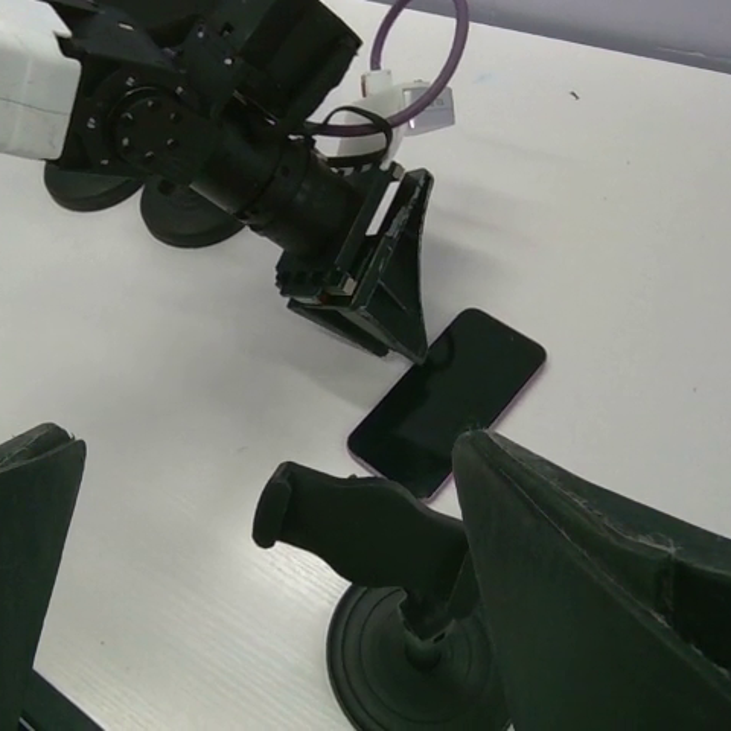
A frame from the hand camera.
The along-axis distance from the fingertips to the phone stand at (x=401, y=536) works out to 0.013 m.
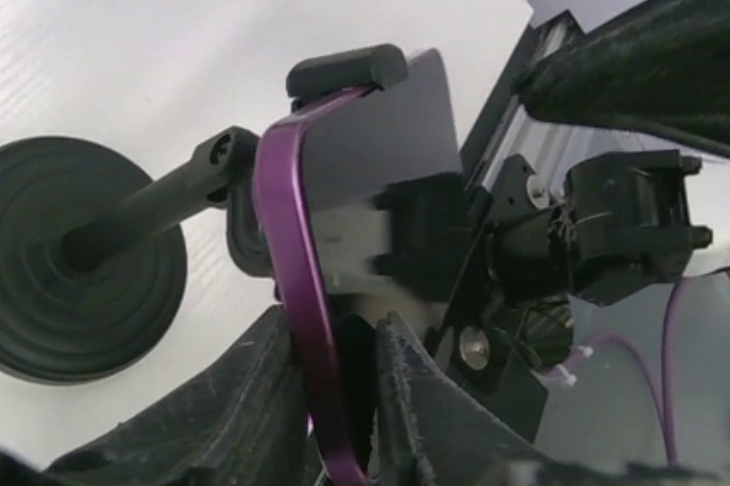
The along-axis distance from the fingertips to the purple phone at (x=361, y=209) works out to 0.015 m.
